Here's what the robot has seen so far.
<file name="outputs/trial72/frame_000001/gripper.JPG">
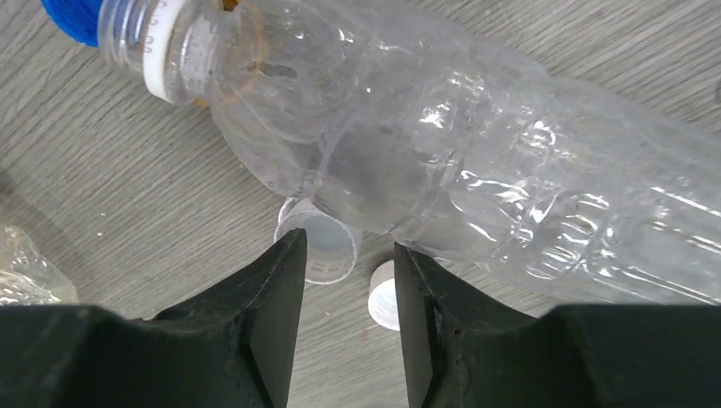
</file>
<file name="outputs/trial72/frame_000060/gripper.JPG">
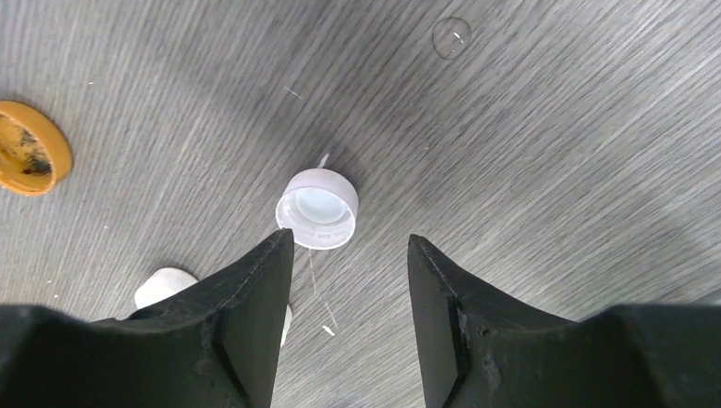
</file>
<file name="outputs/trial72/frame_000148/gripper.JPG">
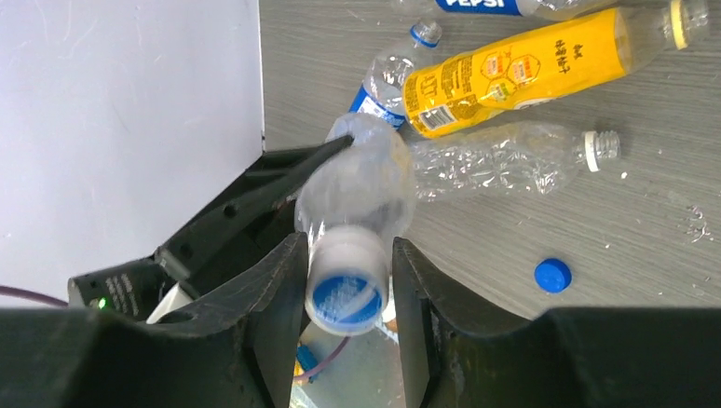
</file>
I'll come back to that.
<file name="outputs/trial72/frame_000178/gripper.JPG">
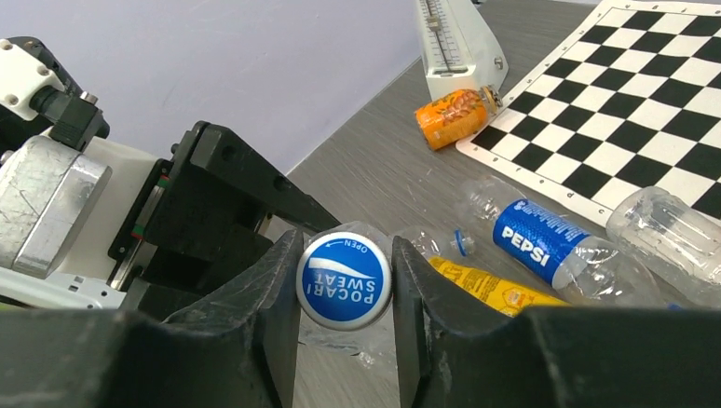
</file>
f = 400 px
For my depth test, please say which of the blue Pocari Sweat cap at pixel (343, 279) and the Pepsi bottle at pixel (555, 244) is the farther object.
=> Pepsi bottle
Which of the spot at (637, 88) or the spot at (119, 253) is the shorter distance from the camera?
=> spot at (119, 253)
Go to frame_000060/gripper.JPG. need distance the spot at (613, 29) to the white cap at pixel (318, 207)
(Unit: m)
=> 0.114
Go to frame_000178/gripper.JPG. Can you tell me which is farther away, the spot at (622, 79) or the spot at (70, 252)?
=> spot at (622, 79)
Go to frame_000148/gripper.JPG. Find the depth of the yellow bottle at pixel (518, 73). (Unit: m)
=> 0.294
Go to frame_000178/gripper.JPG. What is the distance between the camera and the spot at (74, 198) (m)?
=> 0.129
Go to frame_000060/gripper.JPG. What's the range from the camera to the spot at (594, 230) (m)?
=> 0.155
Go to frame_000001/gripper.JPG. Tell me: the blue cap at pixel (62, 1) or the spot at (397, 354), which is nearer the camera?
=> blue cap at pixel (62, 1)
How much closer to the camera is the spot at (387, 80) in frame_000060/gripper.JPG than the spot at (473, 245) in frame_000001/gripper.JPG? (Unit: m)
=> 0.021
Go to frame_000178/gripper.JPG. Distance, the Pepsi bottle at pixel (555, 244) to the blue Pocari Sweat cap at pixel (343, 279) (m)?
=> 0.303
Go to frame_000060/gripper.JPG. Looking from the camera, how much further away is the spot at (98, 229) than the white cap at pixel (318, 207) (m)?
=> 0.038
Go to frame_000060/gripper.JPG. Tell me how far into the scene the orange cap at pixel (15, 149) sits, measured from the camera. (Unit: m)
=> 0.177
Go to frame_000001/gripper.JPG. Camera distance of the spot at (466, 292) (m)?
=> 0.091
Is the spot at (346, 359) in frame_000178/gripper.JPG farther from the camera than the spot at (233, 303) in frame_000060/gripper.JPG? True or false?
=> True.
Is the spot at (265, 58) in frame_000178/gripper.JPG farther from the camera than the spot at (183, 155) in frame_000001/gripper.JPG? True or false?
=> True.
